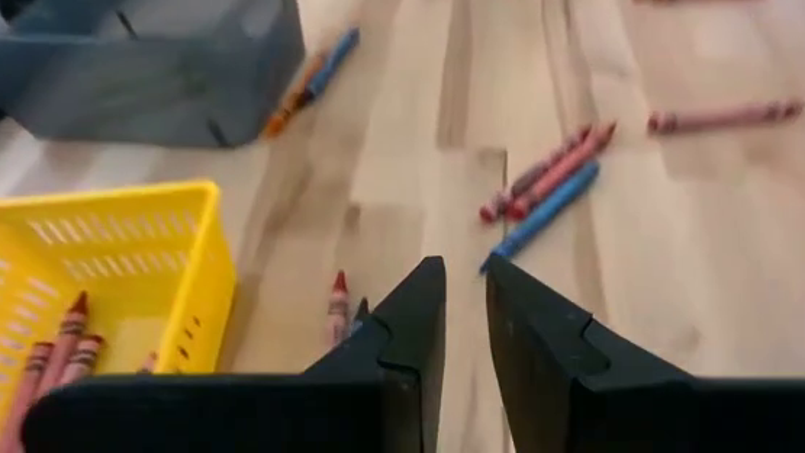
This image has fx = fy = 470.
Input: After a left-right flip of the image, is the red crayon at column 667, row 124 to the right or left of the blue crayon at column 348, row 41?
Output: left
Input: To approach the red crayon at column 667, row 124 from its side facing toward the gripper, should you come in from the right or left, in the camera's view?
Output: left
